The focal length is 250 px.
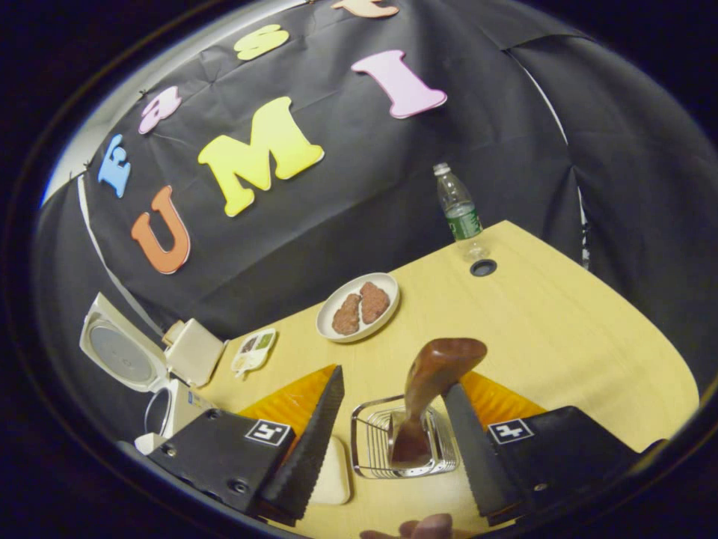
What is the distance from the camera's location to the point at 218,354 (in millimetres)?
682

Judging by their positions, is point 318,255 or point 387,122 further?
point 318,255

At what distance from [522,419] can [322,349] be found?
44.5 cm

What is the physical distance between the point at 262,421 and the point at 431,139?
698 mm

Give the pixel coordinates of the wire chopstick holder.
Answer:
(399,448)

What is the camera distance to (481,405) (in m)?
0.083

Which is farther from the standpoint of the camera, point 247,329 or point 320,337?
point 247,329

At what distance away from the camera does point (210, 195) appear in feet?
2.082

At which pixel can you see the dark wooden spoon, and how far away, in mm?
[432, 382], 100 mm

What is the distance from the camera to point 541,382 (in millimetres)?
180

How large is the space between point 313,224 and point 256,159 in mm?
295

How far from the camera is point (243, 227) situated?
673 mm

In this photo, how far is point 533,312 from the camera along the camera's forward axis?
10.56 inches

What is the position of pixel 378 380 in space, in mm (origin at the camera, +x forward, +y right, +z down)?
(329, 24, 189)

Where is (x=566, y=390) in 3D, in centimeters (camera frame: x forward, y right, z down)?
(15.0, 21.4, 14.7)

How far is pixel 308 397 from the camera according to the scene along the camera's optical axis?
0.327 ft

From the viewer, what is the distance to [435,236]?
2.200 feet

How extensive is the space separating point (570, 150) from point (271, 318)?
4.024 ft

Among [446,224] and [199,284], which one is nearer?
[446,224]
